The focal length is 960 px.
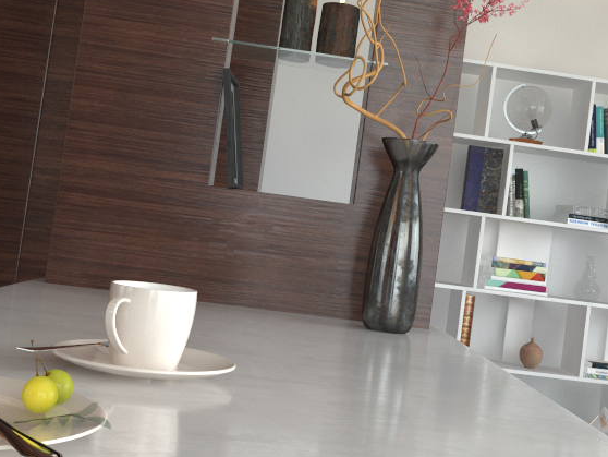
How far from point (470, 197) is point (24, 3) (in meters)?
2.34

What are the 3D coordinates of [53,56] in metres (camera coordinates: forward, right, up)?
(3.06, -0.78, 0.54)

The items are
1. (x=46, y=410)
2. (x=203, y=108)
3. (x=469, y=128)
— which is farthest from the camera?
(x=469, y=128)

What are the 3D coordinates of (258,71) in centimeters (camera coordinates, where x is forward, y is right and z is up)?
(308, -14, 50)

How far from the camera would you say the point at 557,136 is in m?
4.84

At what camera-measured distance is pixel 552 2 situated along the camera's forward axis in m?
4.83

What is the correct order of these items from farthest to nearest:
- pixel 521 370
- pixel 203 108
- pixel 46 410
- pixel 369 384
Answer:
pixel 521 370 → pixel 203 108 → pixel 369 384 → pixel 46 410

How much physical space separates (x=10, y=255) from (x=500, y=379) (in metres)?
2.15

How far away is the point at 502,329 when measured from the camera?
4.83 m

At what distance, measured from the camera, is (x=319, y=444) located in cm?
75

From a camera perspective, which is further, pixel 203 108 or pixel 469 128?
pixel 469 128

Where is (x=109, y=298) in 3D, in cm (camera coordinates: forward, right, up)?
(96, -19, -7)

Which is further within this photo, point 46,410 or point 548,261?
point 548,261

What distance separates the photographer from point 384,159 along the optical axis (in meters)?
1.84

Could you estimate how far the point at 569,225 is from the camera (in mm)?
4529

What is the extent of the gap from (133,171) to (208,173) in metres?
0.14

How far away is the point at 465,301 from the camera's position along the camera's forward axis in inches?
181

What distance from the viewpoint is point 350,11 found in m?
1.85

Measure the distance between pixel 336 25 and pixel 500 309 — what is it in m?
3.23

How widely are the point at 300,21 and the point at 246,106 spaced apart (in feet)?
4.01

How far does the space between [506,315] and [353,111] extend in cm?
129

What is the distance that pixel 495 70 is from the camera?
4512 mm

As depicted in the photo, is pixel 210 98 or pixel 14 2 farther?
pixel 14 2
